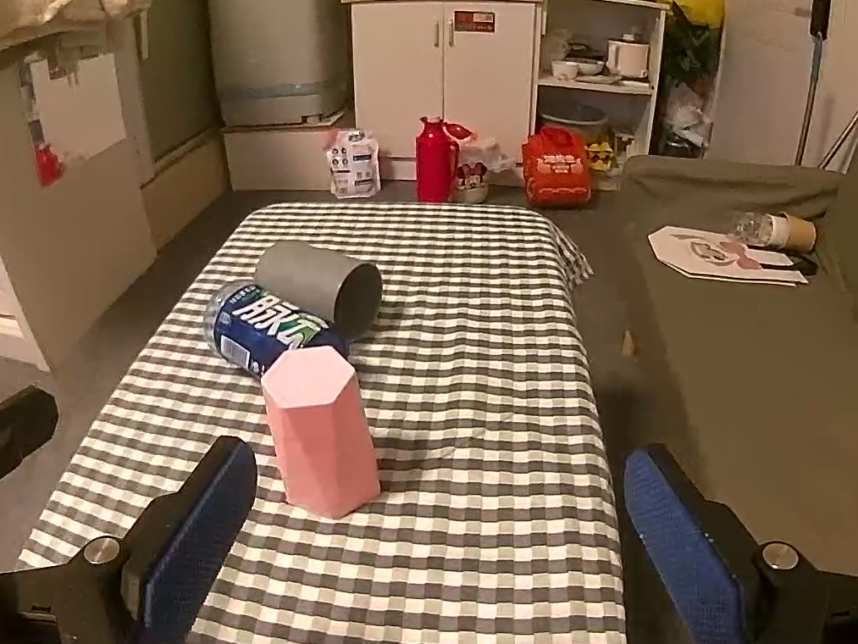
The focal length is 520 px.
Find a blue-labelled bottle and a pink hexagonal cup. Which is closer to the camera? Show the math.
Blue-labelled bottle: at (252, 326), depth ≈ 36.5 cm
Pink hexagonal cup: at (318, 422), depth ≈ 26.5 cm
Depths: 26.5 < 36.5
Closer to the camera: pink hexagonal cup
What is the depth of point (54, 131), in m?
1.04
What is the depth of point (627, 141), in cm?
207.1
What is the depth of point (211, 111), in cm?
191.4
